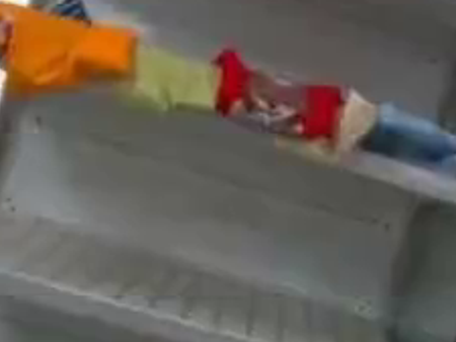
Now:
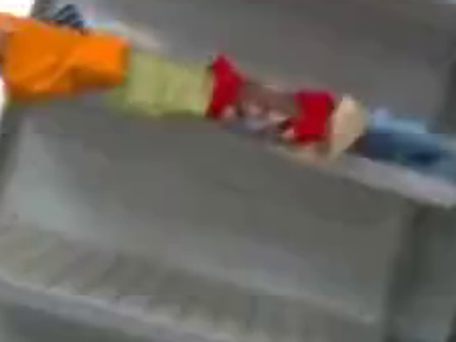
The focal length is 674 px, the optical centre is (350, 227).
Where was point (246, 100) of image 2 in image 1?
[255, 94]
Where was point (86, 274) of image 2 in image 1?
[89, 268]
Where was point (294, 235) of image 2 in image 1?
[297, 230]
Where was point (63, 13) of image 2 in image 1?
[68, 3]
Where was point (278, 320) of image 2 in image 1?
[282, 315]
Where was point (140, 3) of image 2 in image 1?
out of view
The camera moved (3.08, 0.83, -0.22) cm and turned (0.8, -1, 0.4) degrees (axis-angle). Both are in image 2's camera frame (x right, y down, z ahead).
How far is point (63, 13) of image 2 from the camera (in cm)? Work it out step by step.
Match in image 1: (68, 3)
Lens distortion: small
With the camera's turn undone = (68, 3) rotated by (-0.8, 1, -0.4) degrees = (81, 17)
Shift in x = 81 - 63 = 18 px
Pixels from centre = 81 - 350 = -269 px
Depth = (focal length * move right - pixels from centre * move ahead) / shift = (674 * 3.08 - (-269) * (-0.22)) / 18 = (2075.92 - 59.18) / 18 = 2016.74 / 18 = 112.0 cm
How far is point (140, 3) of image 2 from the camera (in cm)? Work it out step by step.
Match in image 1: out of view, so can't triangulate
Depth: about 144.9 cm
